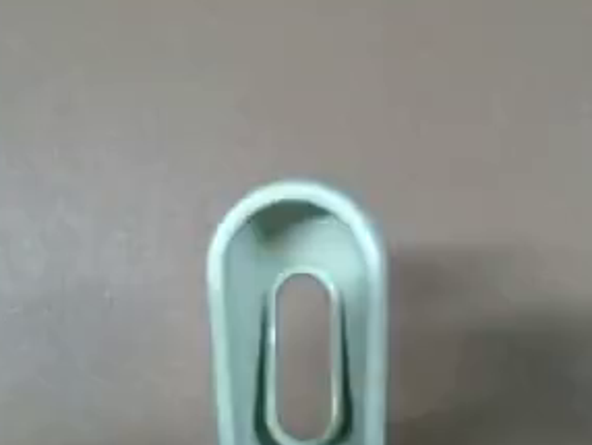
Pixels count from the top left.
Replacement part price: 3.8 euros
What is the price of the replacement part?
The replacement part costs 3.8 euros.

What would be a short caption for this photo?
Pale green handle-like object with a slot

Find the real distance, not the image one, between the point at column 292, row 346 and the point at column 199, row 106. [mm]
73

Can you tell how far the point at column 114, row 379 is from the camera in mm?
225

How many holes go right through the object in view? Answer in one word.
One

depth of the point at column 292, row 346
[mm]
223

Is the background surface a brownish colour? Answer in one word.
Yes

